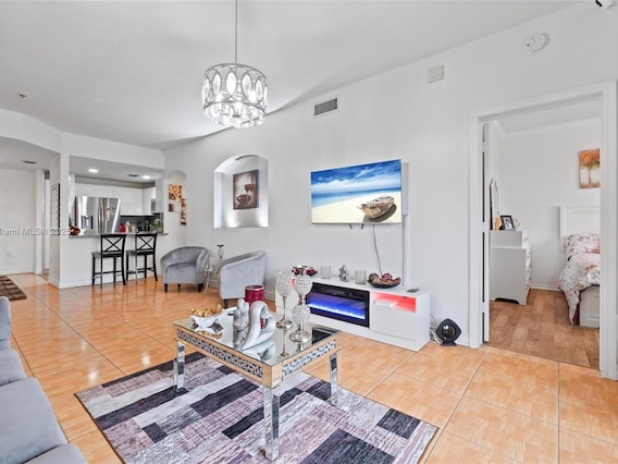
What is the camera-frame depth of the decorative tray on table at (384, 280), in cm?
320.5
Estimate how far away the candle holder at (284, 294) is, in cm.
213.5
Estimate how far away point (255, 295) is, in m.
2.25
